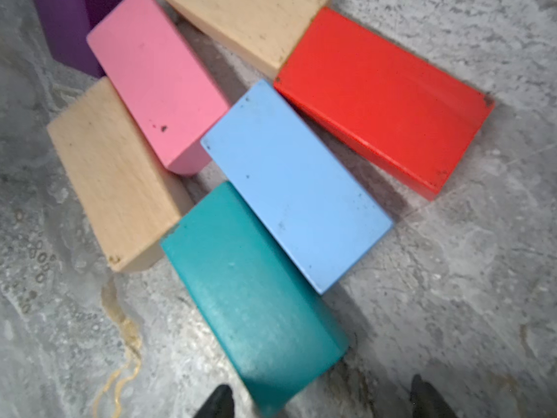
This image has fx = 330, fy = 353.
Input: How much extra distance from the camera does pixel 174,54 have compared with the teal brick at 250,294 (inches)?
Output: 1
Input: Please tell me the depth of the red brick at 383,95 as seen from the camera. (in inches)
Output: 4
Input: Find the depth of the pale blue brick at 298,183. (in inches)
Output: 4
Input: Give the depth of pixel 263,10 relative to the camera. (in inches)
Output: 4
Input: what is distance of pixel 511,365 to the camera
(in inches)
Output: 3
Input: How far from the camera would you say pixel 235,299 is (inches)?
Output: 4
Input: At what distance from the camera does pixel 478,221 appear (inches)?
Output: 4
Input: How long would a straight line from pixel 478,221 to the red brick at 383,95 be (inches)?
Output: 2
